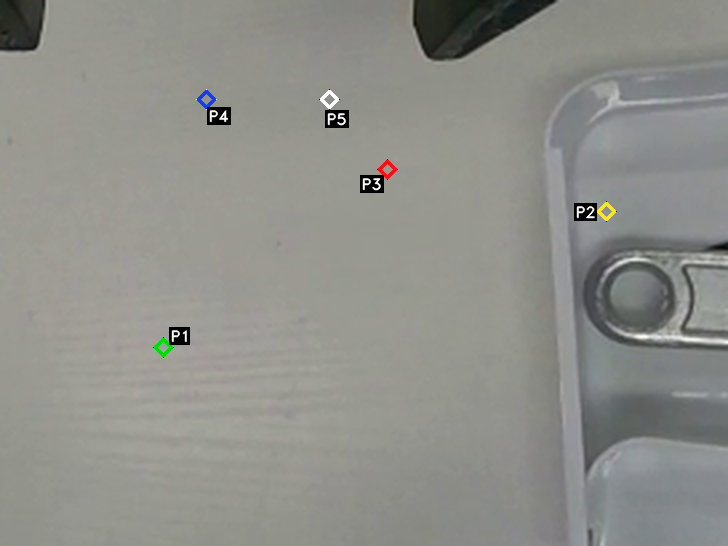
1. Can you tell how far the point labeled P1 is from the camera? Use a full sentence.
The distance between the lens and the point labeled P1 is 35.7 cm.
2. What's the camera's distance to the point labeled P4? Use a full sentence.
Along the camera's viewing axis, the point labeled P4 is 35.9 cm out.
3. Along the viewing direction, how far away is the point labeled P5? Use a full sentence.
Seen from the camera, the point labeled P5 lies at a depth of 34.6 cm.
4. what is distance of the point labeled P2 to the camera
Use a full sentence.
Measured from the camera, the point labeled P2 is 31.5 cm away.
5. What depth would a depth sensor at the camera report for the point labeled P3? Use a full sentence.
In this image, the depth of the point labeled P3 is roughly 33.9 cm.
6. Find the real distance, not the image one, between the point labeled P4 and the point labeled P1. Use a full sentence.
The vector from the point labeled P4 to the point labeled P1 has a length of 8.7 cm.
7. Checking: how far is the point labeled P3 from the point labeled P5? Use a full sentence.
Between the point labeled P3 and the point labeled P5, the distance is 3.1 cm.
